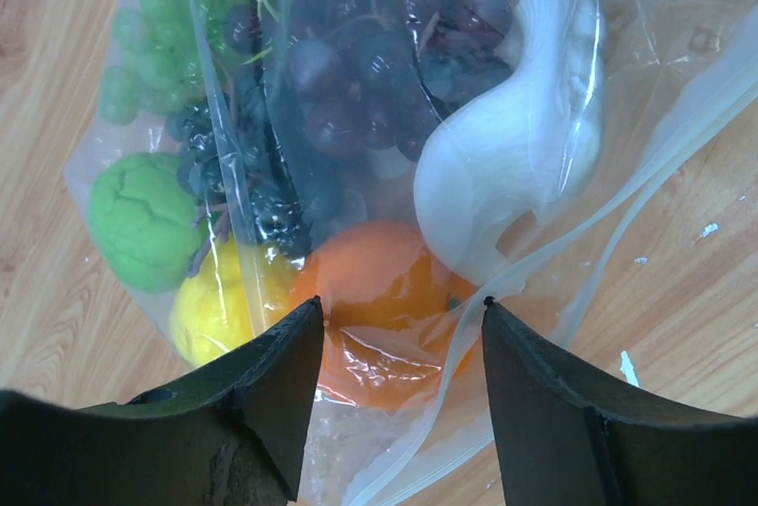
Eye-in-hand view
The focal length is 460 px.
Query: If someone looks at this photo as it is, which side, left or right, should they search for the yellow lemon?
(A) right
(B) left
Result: (B)
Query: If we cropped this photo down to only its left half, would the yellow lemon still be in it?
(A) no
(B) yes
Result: (B)
